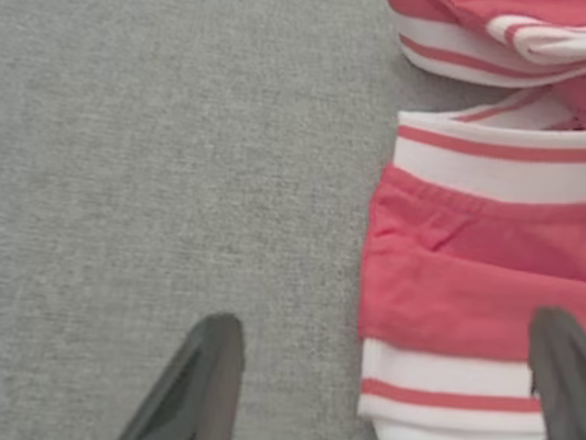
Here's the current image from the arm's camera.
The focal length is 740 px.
depth check: the surface at (x=390, y=58) vs the surface at (x=234, y=173), which is farther
[A] the surface at (x=234, y=173)
[B] the surface at (x=390, y=58)
B
how far is the surface at (x=452, y=102) from the surface at (x=185, y=266) in real life
[A] 2.3 cm
[B] 11.0 cm
[C] 5.1 cm
B
Is it the surface at (x=452, y=102) or the surface at (x=455, y=198) that's farther from the camera?
[A] the surface at (x=452, y=102)
[B] the surface at (x=455, y=198)
A
Give the depth of the surface at (x=185, y=266) relative to the camera.
[A] 35.9 cm
[B] 18.0 cm
B
Does the surface at (x=518, y=238) fall at a range of less than 8 cm from the camera?
[A] Yes
[B] No
B
Estimate how far from the lens the surface at (x=191, y=176) is.
[A] 13.4 cm
[B] 20.1 cm
B
